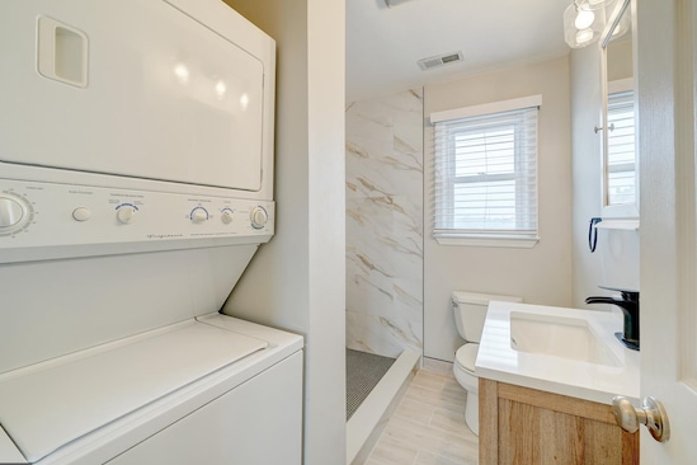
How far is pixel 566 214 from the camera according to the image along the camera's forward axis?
2.10 m

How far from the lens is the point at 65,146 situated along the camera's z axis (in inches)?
21.6

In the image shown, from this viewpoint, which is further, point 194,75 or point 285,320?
point 285,320

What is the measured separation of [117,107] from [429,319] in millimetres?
2554

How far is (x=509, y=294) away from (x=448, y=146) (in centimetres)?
131

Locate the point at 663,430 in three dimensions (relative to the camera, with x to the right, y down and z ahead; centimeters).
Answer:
(56, 35, 53)

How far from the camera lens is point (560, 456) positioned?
33.8 inches

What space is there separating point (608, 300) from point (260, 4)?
1709 mm

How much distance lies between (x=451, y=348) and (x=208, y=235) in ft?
7.68

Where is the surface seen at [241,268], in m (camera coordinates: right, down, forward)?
(-0.40, 0.13, 1.07)

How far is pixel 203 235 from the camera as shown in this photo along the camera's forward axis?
0.79 metres

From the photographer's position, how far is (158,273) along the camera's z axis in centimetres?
84

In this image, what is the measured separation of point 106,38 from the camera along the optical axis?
586mm

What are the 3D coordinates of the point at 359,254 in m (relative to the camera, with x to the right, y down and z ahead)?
(0.12, 0.22, 2.92)

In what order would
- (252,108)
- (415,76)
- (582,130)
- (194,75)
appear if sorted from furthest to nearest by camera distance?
(415,76) → (582,130) → (252,108) → (194,75)

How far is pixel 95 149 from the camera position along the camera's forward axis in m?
0.59

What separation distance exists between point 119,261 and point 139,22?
0.57m

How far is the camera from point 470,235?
2.40 metres

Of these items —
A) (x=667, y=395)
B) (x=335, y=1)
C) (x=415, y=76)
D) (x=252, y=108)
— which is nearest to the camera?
(x=667, y=395)

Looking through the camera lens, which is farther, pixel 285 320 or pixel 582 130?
pixel 582 130

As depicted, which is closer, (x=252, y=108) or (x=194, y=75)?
(x=194, y=75)

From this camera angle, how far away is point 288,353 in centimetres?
91

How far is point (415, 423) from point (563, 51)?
2815mm
